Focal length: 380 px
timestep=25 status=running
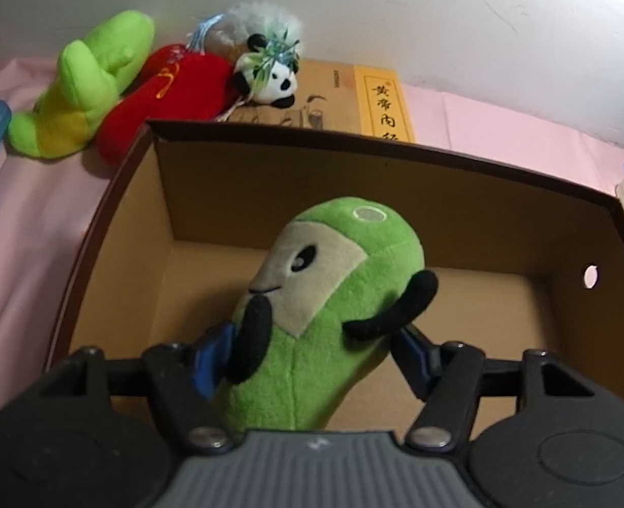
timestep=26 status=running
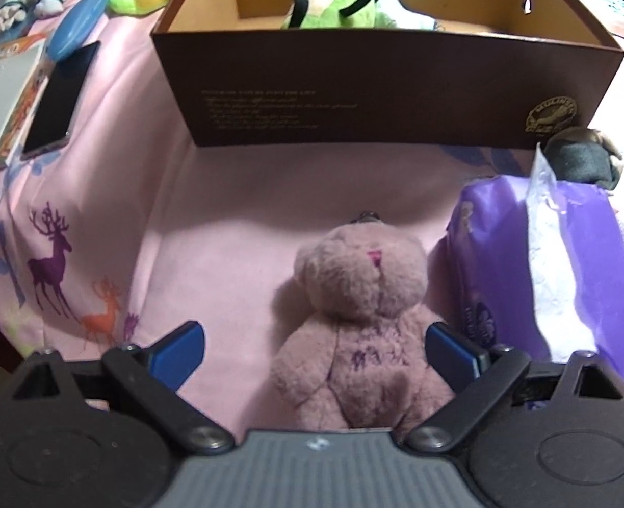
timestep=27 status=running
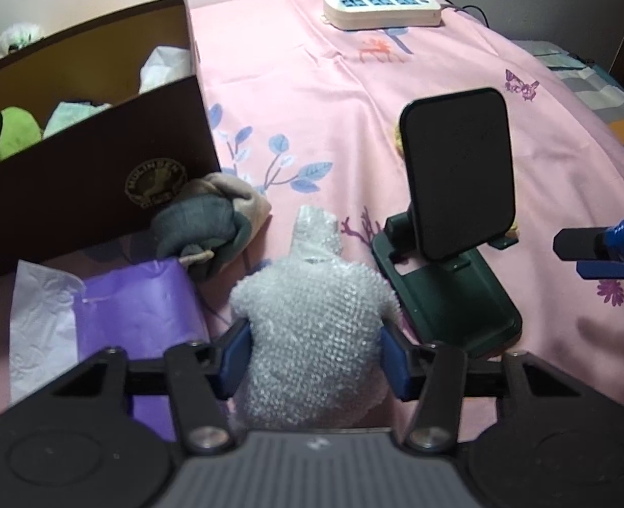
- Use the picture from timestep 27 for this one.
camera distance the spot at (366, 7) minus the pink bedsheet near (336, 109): 94 mm
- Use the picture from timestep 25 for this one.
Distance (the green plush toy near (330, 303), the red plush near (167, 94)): 261 mm
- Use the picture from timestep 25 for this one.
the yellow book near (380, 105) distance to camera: 382 mm
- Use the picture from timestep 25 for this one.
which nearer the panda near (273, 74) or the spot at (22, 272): the spot at (22, 272)
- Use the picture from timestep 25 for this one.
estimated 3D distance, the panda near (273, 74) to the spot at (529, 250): 278 mm
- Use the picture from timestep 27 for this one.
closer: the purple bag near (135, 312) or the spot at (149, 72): the purple bag near (135, 312)
